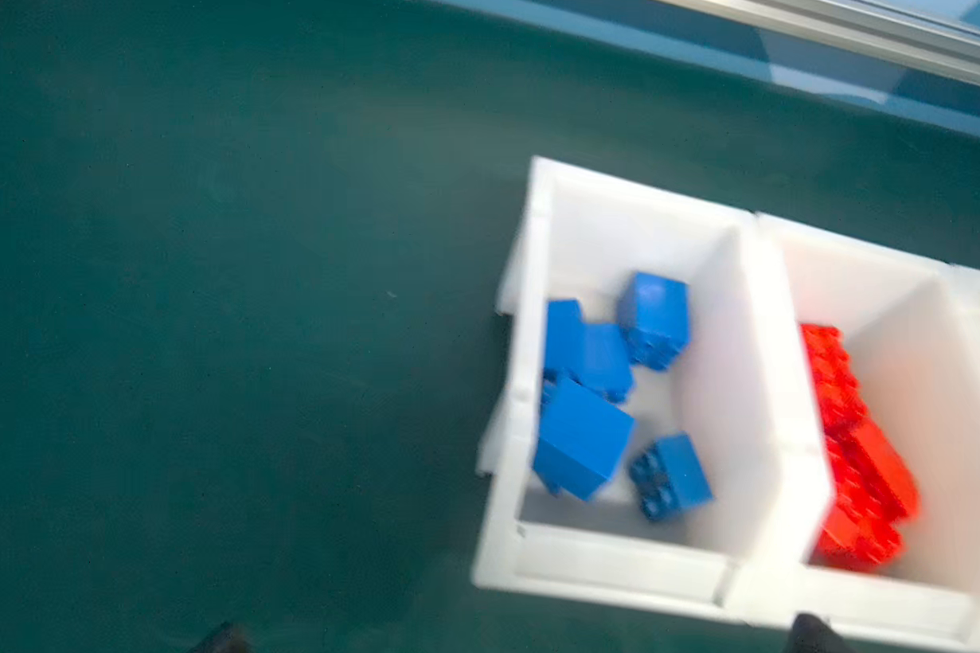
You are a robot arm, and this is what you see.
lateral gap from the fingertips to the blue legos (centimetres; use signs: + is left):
-3.1
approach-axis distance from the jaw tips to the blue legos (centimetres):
11.8
